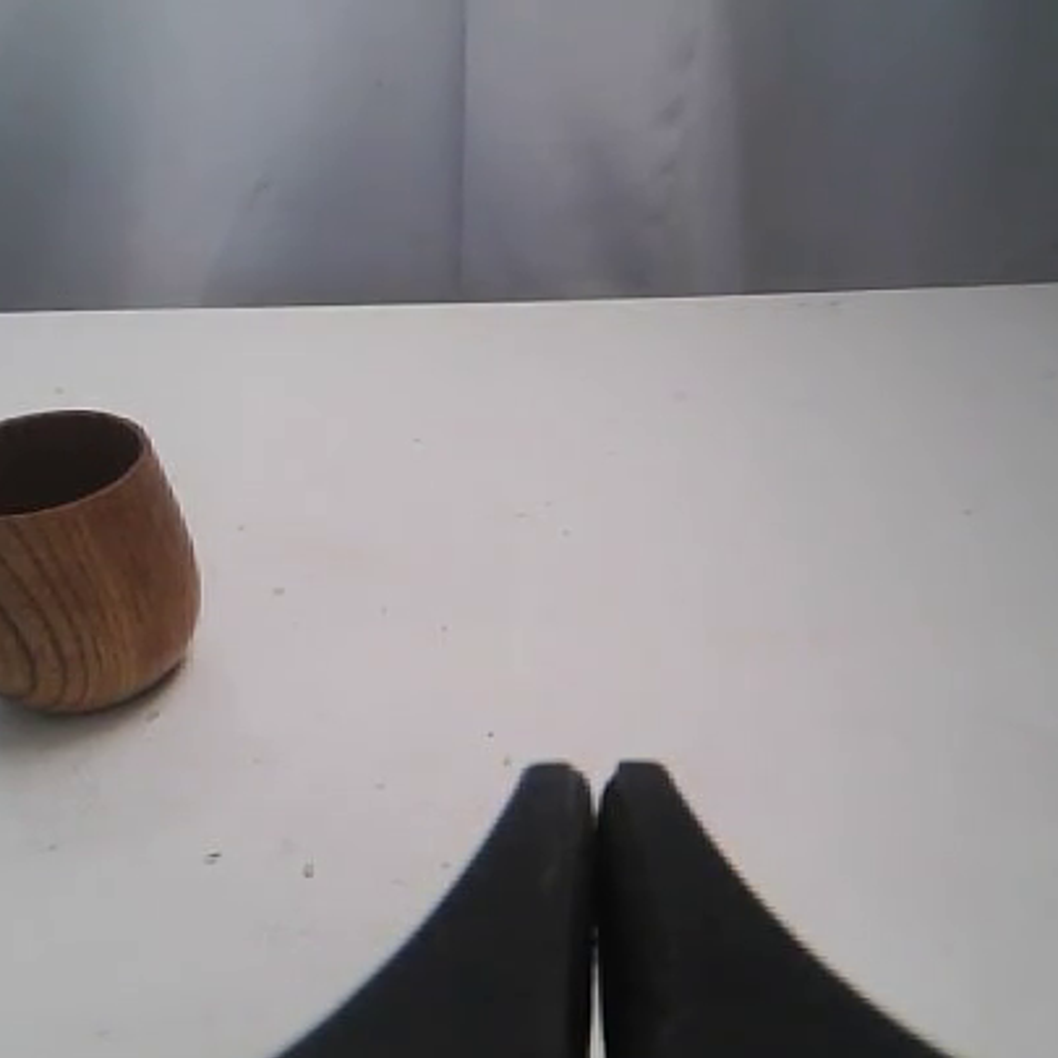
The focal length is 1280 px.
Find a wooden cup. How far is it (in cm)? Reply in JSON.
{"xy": [58, 560], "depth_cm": 38.0}
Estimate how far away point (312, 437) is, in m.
0.575
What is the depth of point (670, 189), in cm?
83.7
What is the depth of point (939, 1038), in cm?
32.3
